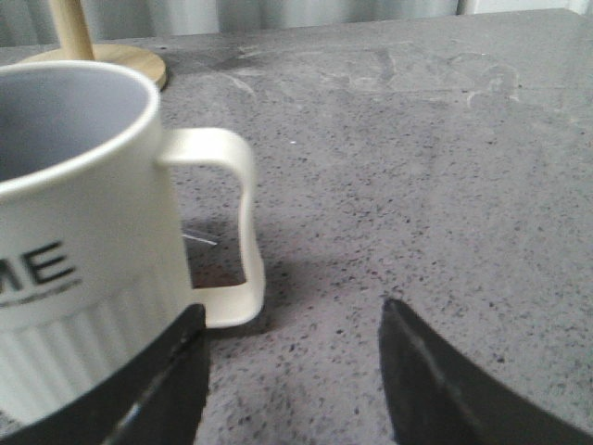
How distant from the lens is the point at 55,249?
0.349ft

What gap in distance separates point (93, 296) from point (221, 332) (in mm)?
70

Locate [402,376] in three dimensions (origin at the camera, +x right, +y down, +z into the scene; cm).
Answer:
(2.3, 3.5, 9.7)

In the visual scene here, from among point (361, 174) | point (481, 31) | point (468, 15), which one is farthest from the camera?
point (468, 15)

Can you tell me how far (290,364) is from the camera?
0.169 m

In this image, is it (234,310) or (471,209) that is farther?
(471,209)

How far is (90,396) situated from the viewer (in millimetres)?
73

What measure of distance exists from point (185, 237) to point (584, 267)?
0.184 meters

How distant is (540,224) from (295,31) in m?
0.348

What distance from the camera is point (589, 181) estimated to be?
0.257 meters

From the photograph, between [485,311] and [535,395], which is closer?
[535,395]

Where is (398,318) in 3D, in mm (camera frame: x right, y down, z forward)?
(23, 24, 102)

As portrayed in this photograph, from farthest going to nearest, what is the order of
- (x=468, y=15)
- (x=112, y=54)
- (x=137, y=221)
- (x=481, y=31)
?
(x=468, y=15) → (x=481, y=31) → (x=112, y=54) → (x=137, y=221)

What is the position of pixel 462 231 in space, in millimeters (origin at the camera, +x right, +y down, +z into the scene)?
(83, 10, 226)

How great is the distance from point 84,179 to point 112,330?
0.166ft

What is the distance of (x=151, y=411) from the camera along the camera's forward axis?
0.072 meters

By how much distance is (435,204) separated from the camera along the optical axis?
0.800 ft

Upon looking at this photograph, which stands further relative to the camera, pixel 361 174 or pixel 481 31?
pixel 481 31

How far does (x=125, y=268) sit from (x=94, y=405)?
5.8 cm

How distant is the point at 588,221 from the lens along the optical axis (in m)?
0.230

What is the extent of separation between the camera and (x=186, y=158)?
0.415 ft

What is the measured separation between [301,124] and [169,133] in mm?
193

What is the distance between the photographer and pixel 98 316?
0.411 feet
